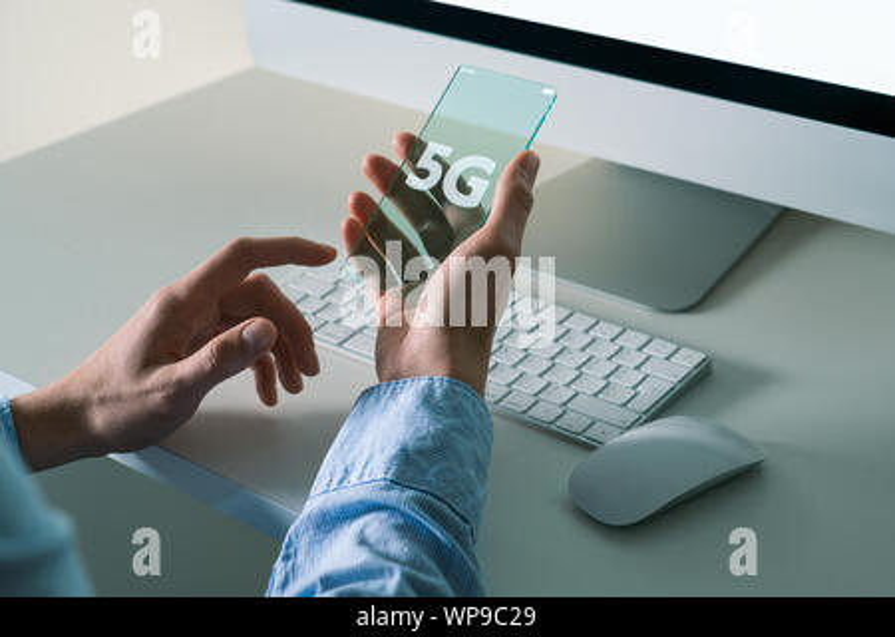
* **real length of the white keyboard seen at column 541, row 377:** 0.244 m
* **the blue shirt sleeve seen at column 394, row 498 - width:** 0.124 m
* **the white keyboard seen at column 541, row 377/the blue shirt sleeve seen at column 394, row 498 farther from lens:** the white keyboard
